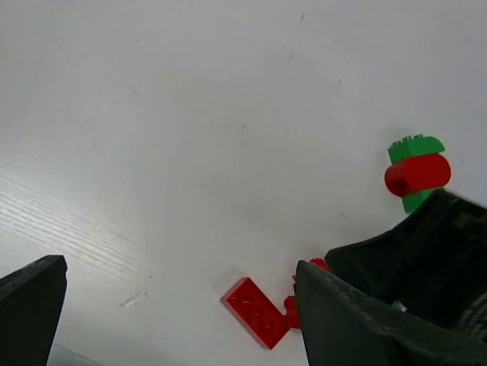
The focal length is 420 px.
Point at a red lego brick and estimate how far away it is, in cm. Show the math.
Location: (258, 314)
Endpoints: (233, 287), (280, 339)
Size in pixels = sqrt((280 - 233)^2 + (339 - 287)^2) = 70 px
Real size ≈ 6.7 cm
Distance = focal length * real size / size in pixels = 420 * 6.7 / 70 = 40.2 cm
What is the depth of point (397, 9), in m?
0.522
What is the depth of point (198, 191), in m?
0.420
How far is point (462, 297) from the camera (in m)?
0.247
